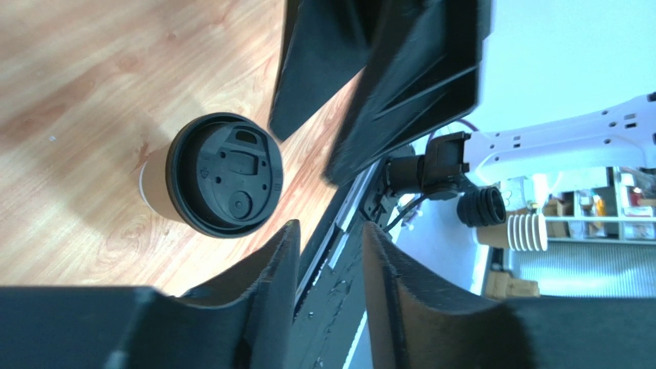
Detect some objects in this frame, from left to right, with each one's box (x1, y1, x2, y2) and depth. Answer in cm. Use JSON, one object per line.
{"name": "paper cup with black lid", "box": [139, 113, 283, 238], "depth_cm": 21.3}
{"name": "stack of paper cups", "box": [476, 214, 547, 251], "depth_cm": 79.7}
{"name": "storage shelf", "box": [545, 167, 656, 244], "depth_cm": 367.9}

